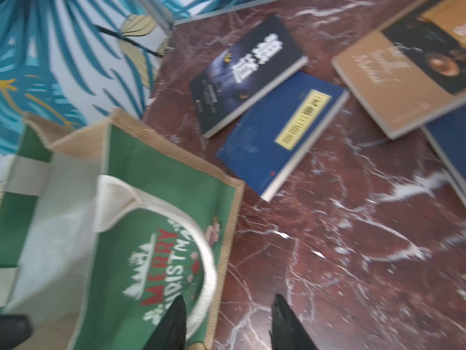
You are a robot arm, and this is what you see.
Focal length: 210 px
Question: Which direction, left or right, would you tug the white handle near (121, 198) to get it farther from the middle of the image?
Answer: left

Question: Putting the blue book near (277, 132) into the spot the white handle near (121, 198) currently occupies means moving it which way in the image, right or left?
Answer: left

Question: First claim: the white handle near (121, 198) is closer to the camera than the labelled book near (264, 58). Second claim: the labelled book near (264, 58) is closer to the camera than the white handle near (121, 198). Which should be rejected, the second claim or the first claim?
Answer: the second claim

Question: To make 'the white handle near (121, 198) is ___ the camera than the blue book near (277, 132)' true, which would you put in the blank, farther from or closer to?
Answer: closer to

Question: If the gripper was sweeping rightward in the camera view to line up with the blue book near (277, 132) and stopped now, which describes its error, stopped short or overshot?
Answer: stopped short

